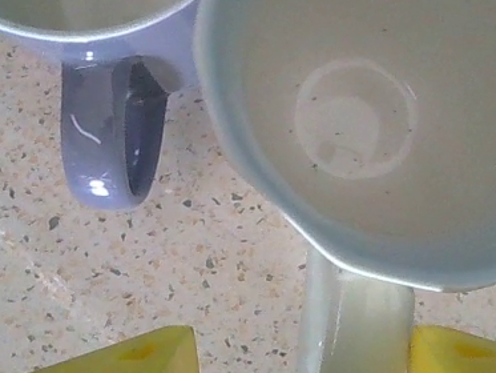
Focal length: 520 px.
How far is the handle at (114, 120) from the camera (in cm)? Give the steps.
Physical size ≈ 3.6 cm
Edges: (114, 63), (114, 208)
Apparent size = 208 - 63 = 145 px
Distance from the camera = focal length * physical size / apparent size = 520 * 3.6 / 145 = 12.9 cm
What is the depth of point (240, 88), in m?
0.089
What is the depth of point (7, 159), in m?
0.189
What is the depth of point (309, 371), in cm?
9.4
